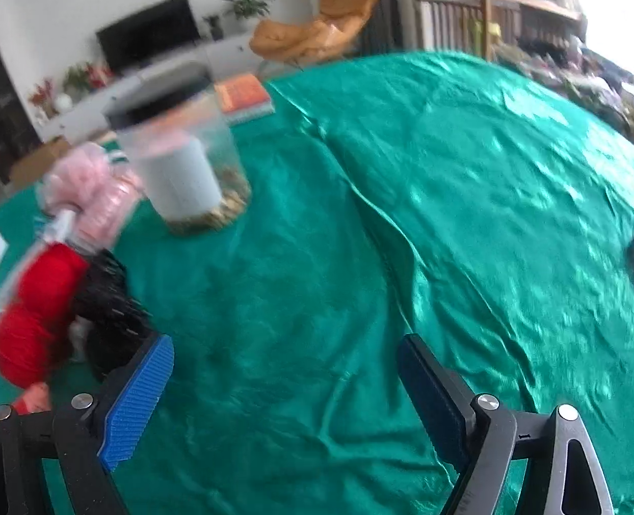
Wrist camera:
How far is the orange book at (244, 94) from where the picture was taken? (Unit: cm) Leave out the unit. 38.8
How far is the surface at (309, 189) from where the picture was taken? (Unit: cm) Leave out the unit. 25.0
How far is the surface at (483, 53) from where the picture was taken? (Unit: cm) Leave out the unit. 139.3
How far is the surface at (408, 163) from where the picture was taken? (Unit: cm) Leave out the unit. 25.6
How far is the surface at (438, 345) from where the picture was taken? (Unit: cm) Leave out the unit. 14.9
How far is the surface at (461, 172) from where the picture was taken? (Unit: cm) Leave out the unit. 24.2
